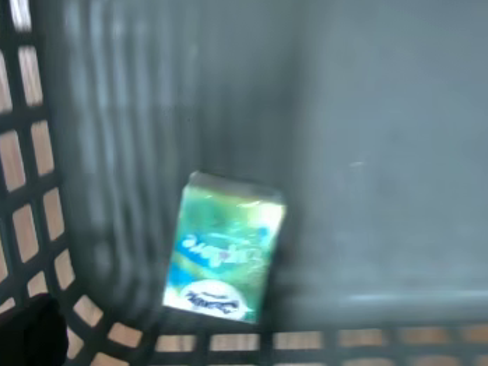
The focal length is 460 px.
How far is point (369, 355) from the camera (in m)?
0.250
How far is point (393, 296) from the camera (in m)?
0.279
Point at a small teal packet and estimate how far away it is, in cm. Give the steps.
Location: (231, 214)
Edge pixels: (209, 315), (238, 181)
Size in pixels = sqrt((238 - 209)**2 + (315 - 181)**2) = 137 px
Actual size ~ 7.5 cm
Distance = focal length * actual size / size in pixels = 460 * 7.5 / 137 = 25.2 cm
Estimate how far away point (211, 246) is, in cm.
23.7
